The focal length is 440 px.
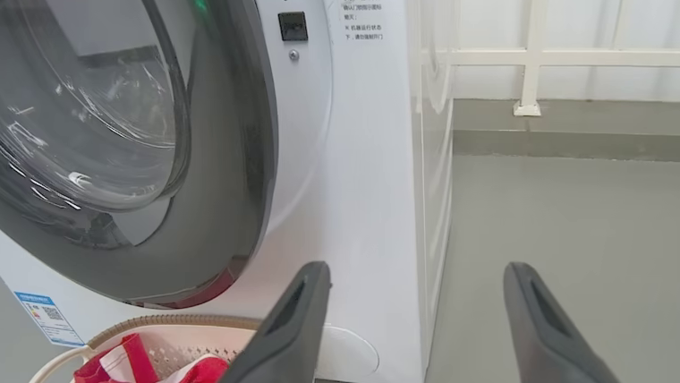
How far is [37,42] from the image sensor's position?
492 millimetres

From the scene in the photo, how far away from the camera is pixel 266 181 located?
0.321 metres

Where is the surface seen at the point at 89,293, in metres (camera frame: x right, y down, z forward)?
(-0.341, 0.142, 0.633)

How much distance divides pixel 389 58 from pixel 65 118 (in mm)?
371

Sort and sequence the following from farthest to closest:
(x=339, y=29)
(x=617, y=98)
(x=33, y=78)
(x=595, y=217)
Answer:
(x=617, y=98) → (x=595, y=217) → (x=33, y=78) → (x=339, y=29)

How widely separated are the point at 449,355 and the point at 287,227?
0.340 metres

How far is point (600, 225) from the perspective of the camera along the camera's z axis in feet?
2.795

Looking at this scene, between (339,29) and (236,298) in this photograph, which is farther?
(236,298)

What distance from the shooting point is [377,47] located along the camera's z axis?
35.5 centimetres

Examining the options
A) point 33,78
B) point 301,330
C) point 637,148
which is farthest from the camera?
point 637,148

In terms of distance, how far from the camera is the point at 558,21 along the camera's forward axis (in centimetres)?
119.1

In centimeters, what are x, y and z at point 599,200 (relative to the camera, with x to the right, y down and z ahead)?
(58.9, 1.8, 93.6)

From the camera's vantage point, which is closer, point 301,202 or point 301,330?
point 301,330

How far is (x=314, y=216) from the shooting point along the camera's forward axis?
0.453 m

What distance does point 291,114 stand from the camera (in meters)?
0.425

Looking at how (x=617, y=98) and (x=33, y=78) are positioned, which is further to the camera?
(x=617, y=98)

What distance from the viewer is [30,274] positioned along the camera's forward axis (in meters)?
0.651

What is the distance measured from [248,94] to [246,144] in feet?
0.116

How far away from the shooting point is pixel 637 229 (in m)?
0.824

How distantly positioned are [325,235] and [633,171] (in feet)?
3.117

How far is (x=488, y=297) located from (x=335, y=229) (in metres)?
0.400

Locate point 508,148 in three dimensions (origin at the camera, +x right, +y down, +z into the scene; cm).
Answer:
(45.9, -11.8, 117.4)

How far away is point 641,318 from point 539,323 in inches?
28.69
